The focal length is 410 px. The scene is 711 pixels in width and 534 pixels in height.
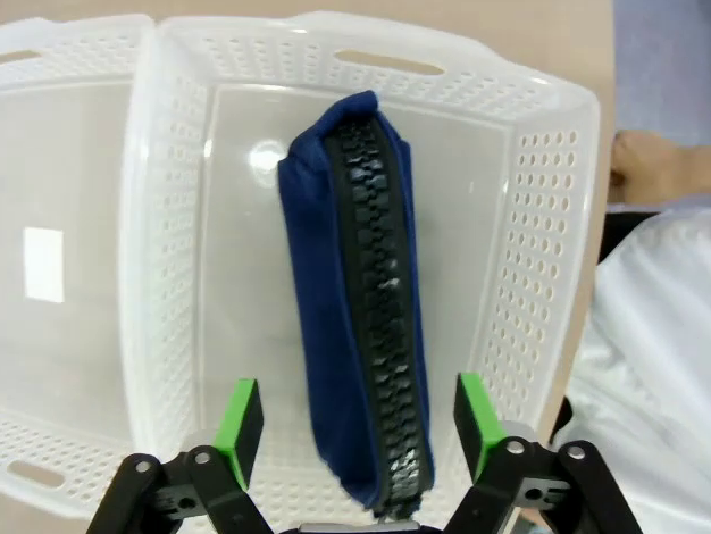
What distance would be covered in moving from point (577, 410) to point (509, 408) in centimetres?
21.5

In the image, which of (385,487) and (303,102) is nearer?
(385,487)

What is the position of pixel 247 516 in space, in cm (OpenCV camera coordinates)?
(-2.4, 5.4, 7.7)

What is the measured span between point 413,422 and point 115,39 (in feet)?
0.75

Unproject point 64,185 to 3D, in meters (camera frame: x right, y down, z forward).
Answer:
(-0.189, -0.054, 0.219)

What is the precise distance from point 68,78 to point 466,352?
321 millimetres

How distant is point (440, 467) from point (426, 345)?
0.10 m

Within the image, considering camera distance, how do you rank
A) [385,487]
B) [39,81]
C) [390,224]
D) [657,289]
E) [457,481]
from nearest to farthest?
1. [390,224]
2. [385,487]
3. [39,81]
4. [457,481]
5. [657,289]

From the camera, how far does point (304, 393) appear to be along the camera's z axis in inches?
10.39

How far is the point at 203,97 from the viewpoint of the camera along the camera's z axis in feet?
0.70

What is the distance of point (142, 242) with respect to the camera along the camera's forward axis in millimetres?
166

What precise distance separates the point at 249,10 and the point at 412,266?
0.609 feet

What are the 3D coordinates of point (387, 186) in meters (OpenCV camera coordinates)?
(0.012, -0.030, 0.156)

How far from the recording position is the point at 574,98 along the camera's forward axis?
17.5 centimetres

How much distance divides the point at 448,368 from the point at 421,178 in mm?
126

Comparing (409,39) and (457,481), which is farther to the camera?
(457,481)

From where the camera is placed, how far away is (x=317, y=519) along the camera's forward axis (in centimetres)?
23.6

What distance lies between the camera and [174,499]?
0.09m

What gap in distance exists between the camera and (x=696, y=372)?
238mm

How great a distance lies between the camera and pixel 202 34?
158 millimetres

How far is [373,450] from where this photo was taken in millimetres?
175

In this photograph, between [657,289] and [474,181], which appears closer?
[474,181]

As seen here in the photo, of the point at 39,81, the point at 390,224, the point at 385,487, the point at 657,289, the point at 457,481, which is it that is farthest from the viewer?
the point at 657,289
